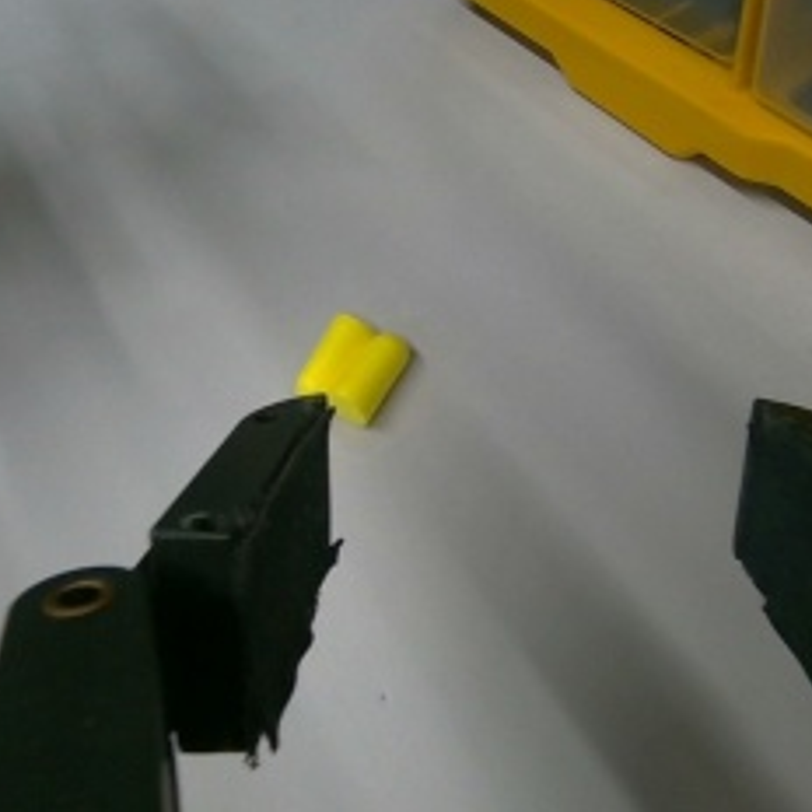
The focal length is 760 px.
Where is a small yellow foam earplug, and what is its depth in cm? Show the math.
Position in the image: (362, 355)
Endpoints: (319, 348), (389, 388)
Size in the image = √((389 - 319)² + (388 - 348)²) = 81 px
Real size ≈ 2.0 cm
Distance from the camera = focal length · real size / size in the image = 760 · 2.0 / 81 = 18.8 cm
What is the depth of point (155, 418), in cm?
20.6
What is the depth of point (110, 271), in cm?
24.1
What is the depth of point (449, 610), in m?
0.16
